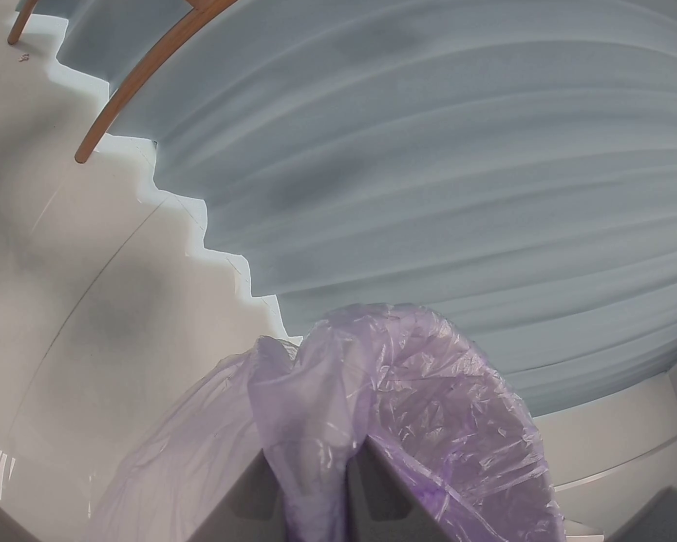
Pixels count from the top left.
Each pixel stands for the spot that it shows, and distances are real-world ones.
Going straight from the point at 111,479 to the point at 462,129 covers 34.8 in.
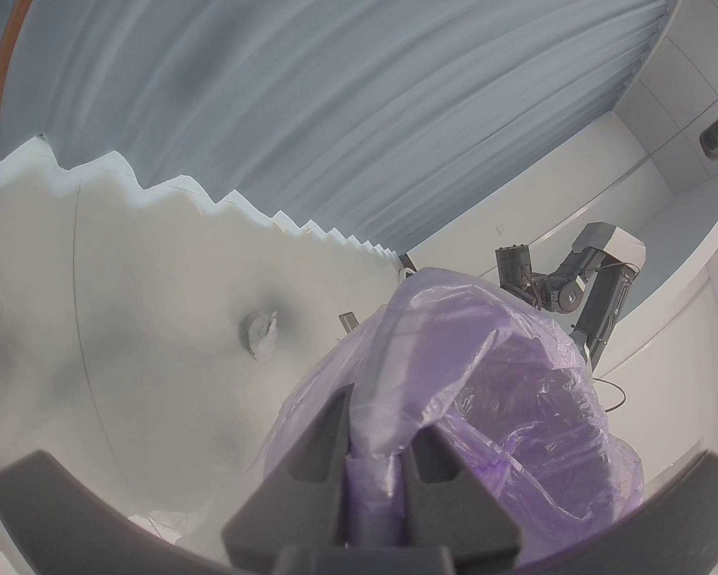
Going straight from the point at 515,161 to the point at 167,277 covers 82.8 in.
